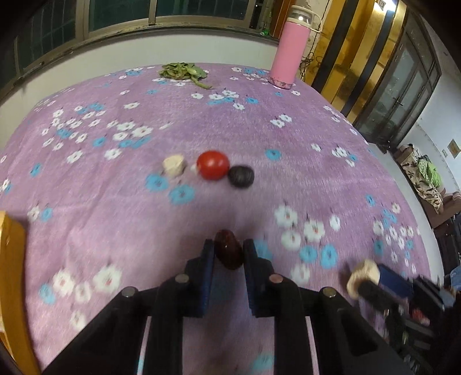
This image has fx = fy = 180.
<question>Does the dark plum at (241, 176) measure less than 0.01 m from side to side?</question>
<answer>no</answer>
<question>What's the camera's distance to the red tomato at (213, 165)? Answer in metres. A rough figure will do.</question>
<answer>Estimated at 0.15 m.</answer>
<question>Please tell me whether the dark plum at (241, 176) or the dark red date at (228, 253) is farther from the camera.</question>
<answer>Farther: the dark plum</answer>
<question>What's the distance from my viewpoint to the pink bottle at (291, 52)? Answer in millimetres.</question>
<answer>It's 286 mm away.</answer>
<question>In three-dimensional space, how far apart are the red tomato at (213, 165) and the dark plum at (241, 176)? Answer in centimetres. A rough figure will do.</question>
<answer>3 cm or so.</answer>
